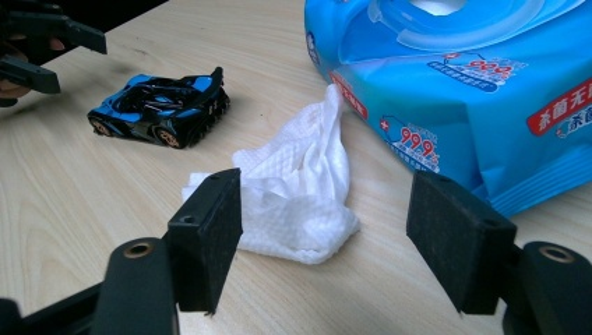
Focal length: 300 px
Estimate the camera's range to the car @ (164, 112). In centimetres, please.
23.4 centimetres
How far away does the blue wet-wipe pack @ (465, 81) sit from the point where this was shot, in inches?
4.9 inches
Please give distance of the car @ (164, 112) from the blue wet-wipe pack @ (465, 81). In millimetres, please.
204 millimetres
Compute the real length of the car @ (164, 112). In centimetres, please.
12.7 centimetres
